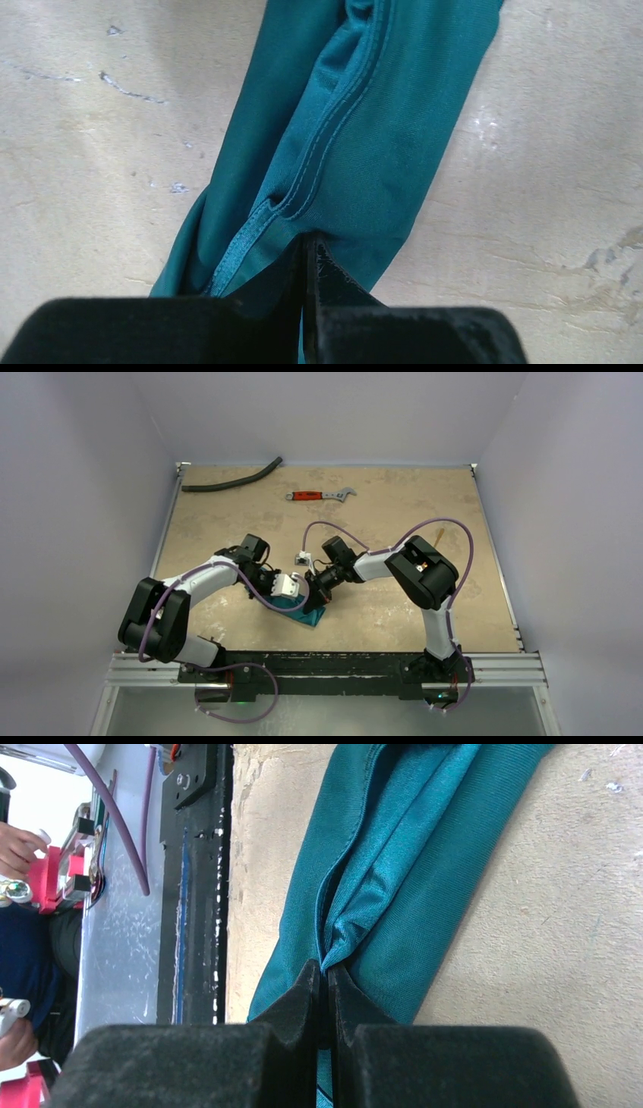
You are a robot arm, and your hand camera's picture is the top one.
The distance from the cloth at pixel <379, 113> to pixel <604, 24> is 8.7 centimeters.
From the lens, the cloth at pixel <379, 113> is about 12.6 centimeters away.
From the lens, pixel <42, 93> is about 14.3 centimeters away.
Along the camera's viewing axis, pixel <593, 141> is 13.2 centimeters out.
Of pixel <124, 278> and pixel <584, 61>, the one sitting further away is pixel <124, 278>.
